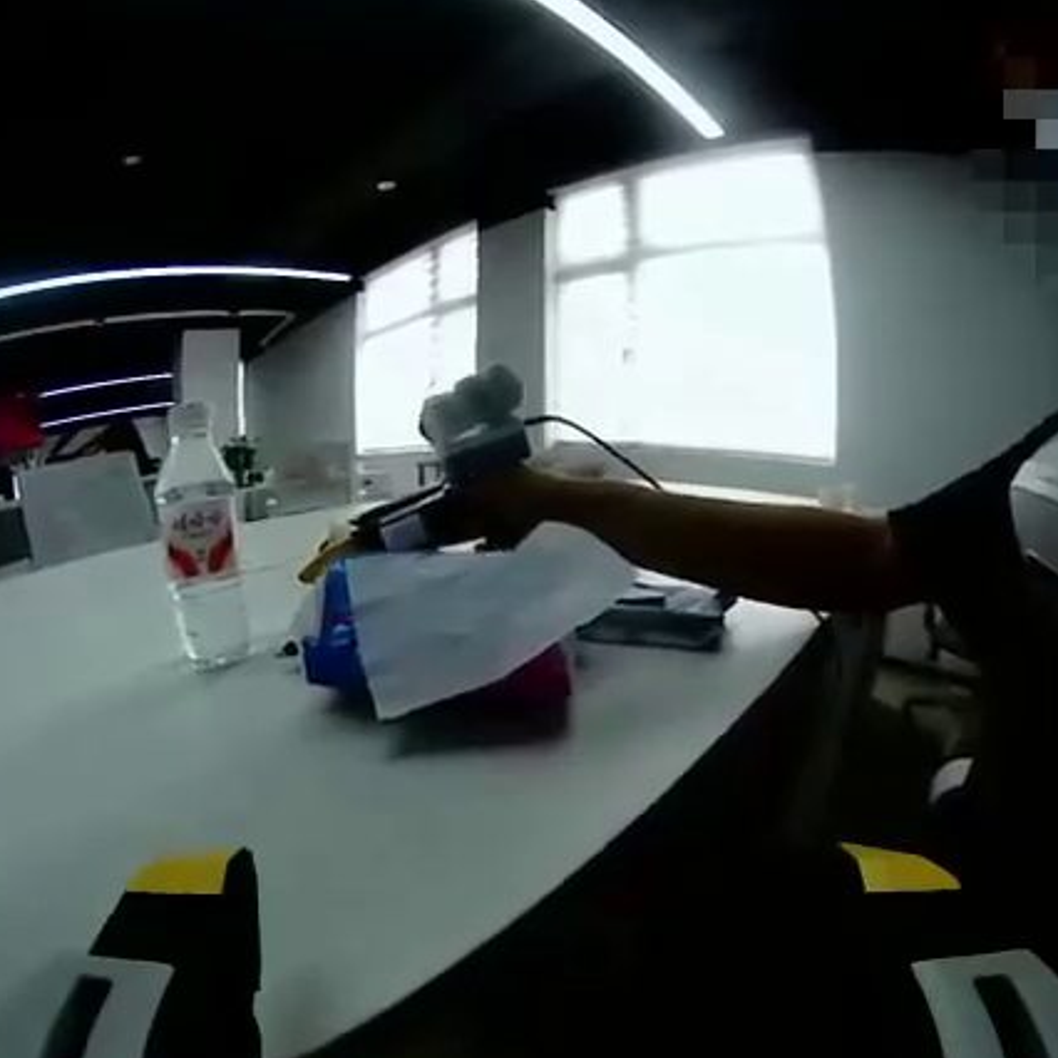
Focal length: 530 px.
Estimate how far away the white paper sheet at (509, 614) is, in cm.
25.4
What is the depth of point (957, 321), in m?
1.517
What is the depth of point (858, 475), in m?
2.047
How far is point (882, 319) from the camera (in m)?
1.759
